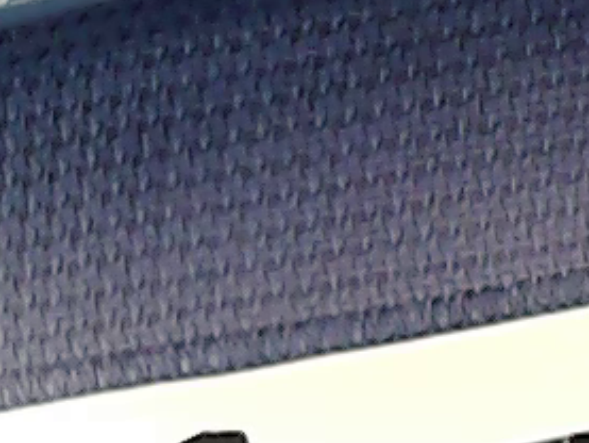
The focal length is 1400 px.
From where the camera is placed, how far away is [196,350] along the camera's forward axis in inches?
12.84

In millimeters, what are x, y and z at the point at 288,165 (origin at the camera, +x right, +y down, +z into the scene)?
(-1, -13, 320)

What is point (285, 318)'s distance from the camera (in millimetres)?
323

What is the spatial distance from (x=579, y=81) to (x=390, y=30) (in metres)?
0.04

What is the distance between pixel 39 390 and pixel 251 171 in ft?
0.24

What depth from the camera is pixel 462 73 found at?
312mm

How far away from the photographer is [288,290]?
12.71 inches

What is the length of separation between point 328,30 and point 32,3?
0.221ft

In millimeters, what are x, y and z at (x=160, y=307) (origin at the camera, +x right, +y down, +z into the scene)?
(-31, 20, 328)

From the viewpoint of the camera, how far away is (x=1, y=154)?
0.33 m

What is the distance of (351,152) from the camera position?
31.7cm

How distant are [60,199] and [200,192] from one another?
33 mm

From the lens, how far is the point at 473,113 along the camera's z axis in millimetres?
312

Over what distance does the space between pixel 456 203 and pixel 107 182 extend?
8.1 centimetres

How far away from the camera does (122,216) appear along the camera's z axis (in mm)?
327

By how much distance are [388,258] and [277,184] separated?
0.03m

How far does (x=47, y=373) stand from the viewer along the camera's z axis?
33.4 cm

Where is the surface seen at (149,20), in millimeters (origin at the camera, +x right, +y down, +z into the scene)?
(-33, -46, 321)
